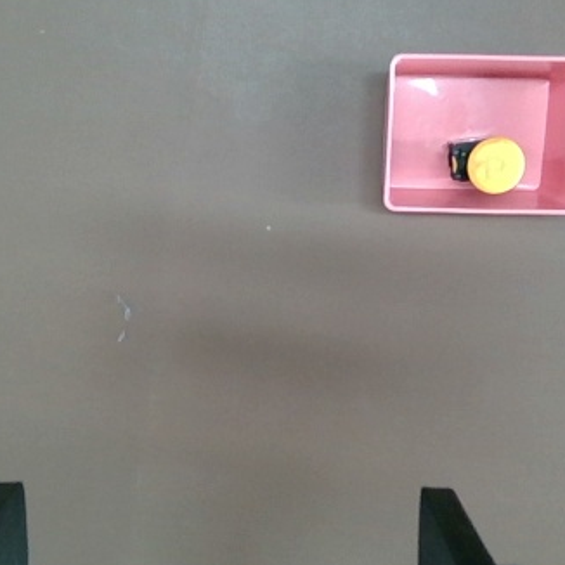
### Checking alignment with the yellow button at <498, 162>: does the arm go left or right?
Right!

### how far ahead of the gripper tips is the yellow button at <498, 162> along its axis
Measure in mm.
The yellow button at <498, 162> is 298 mm ahead.

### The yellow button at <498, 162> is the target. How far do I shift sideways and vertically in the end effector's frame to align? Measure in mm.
Go 165 mm right and 92 mm up.

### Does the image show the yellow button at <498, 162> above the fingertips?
Yes.

